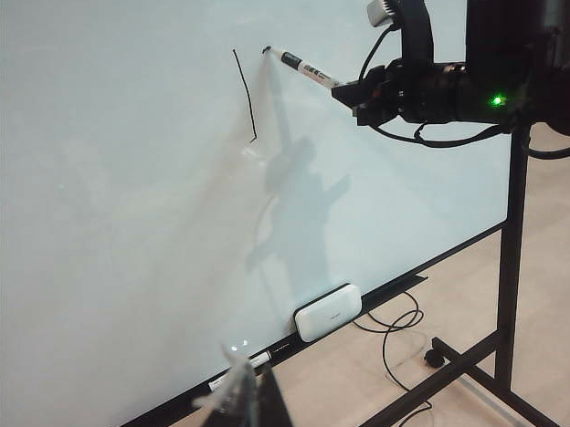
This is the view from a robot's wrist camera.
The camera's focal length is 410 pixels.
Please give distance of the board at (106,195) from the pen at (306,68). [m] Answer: approx. 0.296m
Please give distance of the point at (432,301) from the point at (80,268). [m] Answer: approx. 1.510m
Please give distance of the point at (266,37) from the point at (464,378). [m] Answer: approx. 1.296m
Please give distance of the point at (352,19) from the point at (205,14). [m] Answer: approx. 0.214m
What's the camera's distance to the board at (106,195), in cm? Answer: approx. 51.9cm
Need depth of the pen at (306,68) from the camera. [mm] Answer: approx. 529mm
